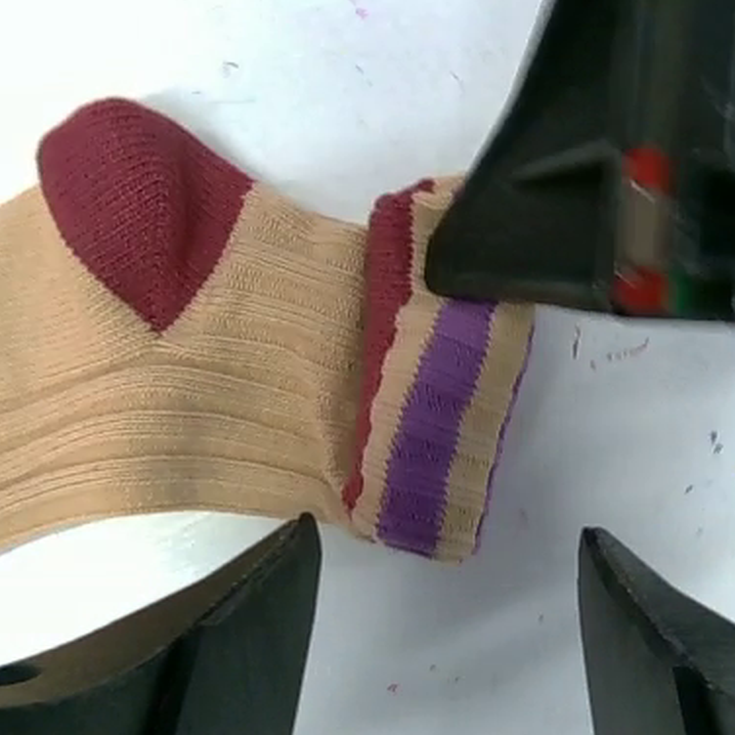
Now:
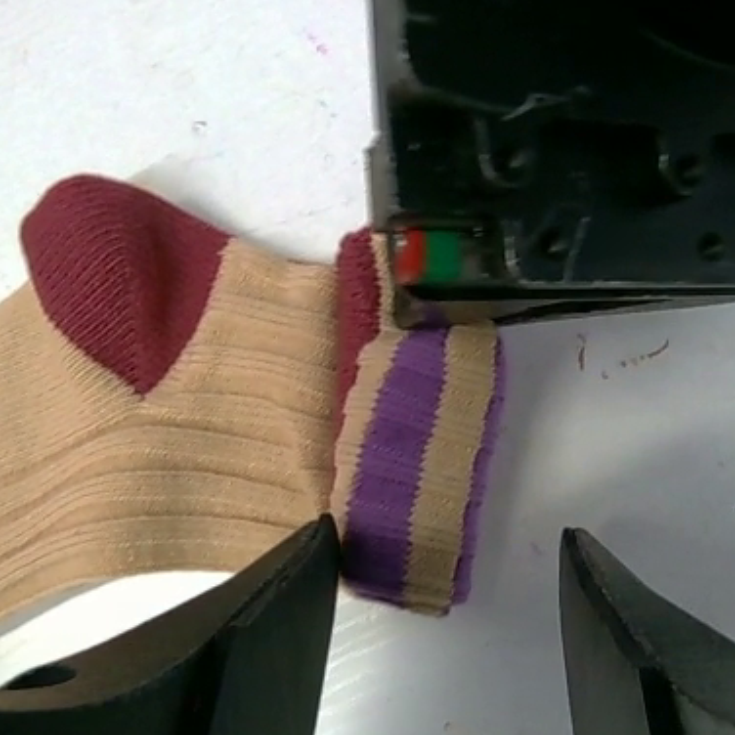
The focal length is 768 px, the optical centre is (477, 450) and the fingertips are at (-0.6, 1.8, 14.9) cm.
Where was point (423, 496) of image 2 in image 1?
[458, 458]
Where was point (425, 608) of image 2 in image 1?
[448, 559]
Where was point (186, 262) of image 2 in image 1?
[209, 202]
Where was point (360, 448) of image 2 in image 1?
[401, 410]
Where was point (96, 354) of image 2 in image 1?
[116, 287]
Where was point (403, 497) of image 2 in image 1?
[440, 459]
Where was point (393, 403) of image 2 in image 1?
[435, 370]
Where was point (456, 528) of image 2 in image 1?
[482, 489]
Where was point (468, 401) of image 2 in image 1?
[502, 374]
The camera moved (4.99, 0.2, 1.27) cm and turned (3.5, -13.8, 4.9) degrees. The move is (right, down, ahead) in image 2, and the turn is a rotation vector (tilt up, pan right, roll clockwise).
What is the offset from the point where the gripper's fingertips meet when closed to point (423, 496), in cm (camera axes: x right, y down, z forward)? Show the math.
Match in image 1: (458, 458)
Lens distortion: small
Without the rotation = (458, 458) rotated by (-3.5, 13.8, -4.9) degrees = (648, 499)
Disparity in x = 648 - 423 = 225 px
Pixels from centre = 648 - 477 = 171 px
Depth = (focal length × move right - pixels from centre × move ahead) / disparity = (768 × 4.99 - 171 × 1.27) / 225 = (3832.32 - 217.17) / 225 = 3615.15 / 225 = 16.1 cm
Right of the camera = (x - centre x) × depth / focal length = (423 - 477) × 16.1 / 768 = -1.1 cm
Down from the camera = (y - centre y) × depth / focal length = (496 - 450) × 16.1 / 768 = 1.0 cm
Offset = (right, down, depth) - fingertips = (-1.1, 1.0, 16.1) - (-0.6, 1.8, 14.9) = (-0.5, -0.8, 1.2) cm
If I closed now, would that point be between the fingertips? maybe
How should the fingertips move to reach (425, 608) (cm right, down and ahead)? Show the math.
Match in image 1: (448, 559)
Lens distortion: small
Without the rotation = (448, 559) rotated by (-3.5, 13.8, -4.9) degrees = (648, 604)
Disparity in x = 648 - 425 = 223 px
Pixels from centre = 648 - 477 = 171 px
Depth = (focal length × move right - pixels from centre × move ahead) / disparity = (768 × 4.99 - 171 × 1.27) / 223 = (3832.32 - 217.17) / 223 = 3615.15 / 223 = 16.2 cm
Right of the camera = (x - centre x) × depth / focal length = (425 - 477) × 16.2 / 768 = -1.1 cm
Down from the camera = (y - centre y) × depth / focal length = (608 - 450) × 16.2 / 768 = 3.3 cm
Offset = (right, down, depth) - fingertips = (-1.1, 3.3, 16.2) - (-0.6, 1.8, 14.9) = (-0.5, 1.5, 1.3) cm
If I closed now, would that point be between the fingertips? no
